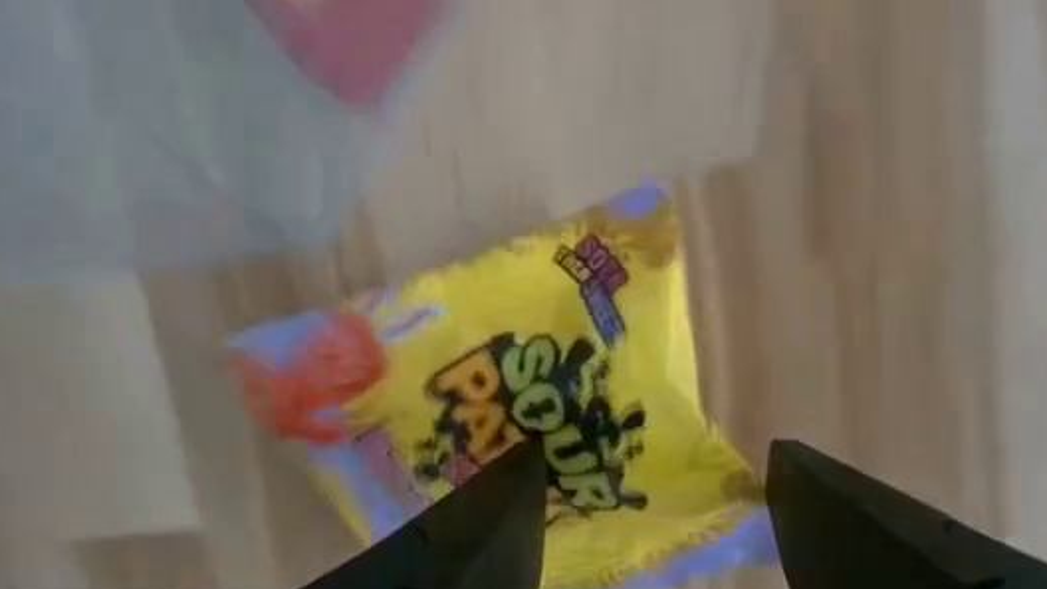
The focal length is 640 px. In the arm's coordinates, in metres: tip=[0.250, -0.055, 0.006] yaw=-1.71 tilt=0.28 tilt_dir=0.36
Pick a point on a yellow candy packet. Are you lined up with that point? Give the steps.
Yellow candy packet: at (524, 427)
Spot straight below the gripper: (668, 458)
Offset right in the image ≈ -0.025 m
Offset up in the image ≈ 0.006 m
Image right, in the arm's axes = (cos(yaw), sin(yaw)) = (cos(-1.71), sin(-1.71)) = (-0.139, -0.990)
Image up, in the arm's axes = (-sin(yaw), cos(yaw)) = (0.990, -0.139)
Move = offset right × image right + offset up × image up = -0.025 × (-0.139, -0.990) + 0.006 × (0.990, -0.139) = (0.009, 0.024) m
New position = tip + move = (0.250, -0.055) + (0.009, 0.024) = (0.259, -0.031) m
Length of the move = √(0.009² + 0.024²) = 0.026 m
Lined up (within 0.02 m)? 0.026 ≥ 0.02, so no
